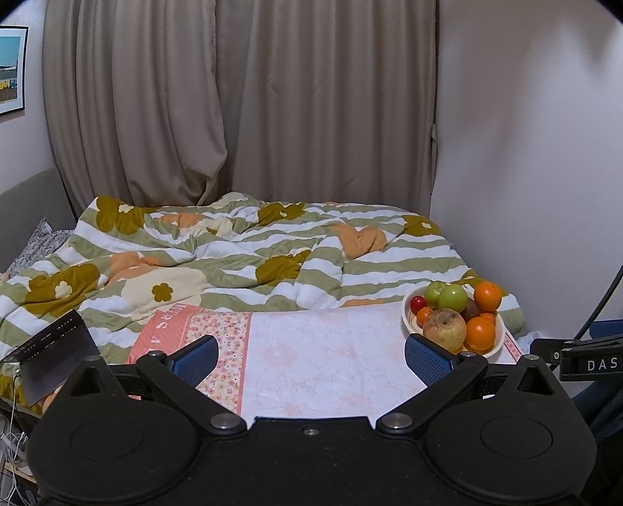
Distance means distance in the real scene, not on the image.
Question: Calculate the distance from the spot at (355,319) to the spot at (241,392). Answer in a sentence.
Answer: I'd say 23.4 cm.

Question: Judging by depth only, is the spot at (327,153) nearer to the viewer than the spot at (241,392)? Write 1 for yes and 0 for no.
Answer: 0

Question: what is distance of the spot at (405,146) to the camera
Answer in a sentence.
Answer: It's about 142.3 cm away.

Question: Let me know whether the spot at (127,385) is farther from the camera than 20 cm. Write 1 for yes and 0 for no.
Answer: 0

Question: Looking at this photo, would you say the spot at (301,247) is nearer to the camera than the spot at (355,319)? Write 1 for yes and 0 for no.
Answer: 0

